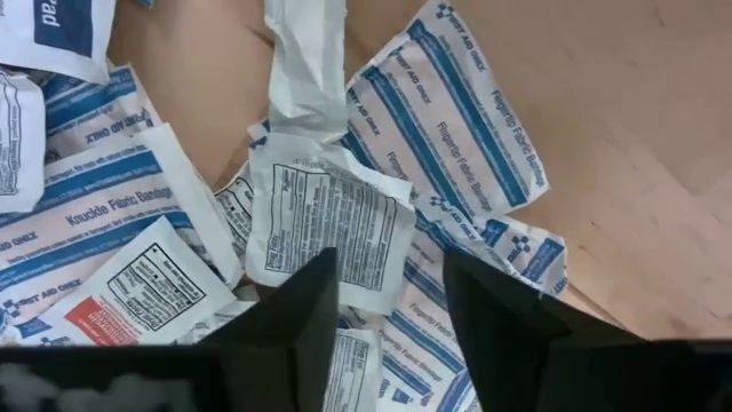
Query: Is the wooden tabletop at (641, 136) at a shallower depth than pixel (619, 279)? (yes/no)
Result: yes
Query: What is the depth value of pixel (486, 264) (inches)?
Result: Its depth is about 3.7 in.
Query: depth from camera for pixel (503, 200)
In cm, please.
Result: That's 11.3 cm.
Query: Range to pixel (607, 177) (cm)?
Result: It's 11.8 cm away.
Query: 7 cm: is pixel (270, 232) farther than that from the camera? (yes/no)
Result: yes
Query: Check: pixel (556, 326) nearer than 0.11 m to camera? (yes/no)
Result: yes
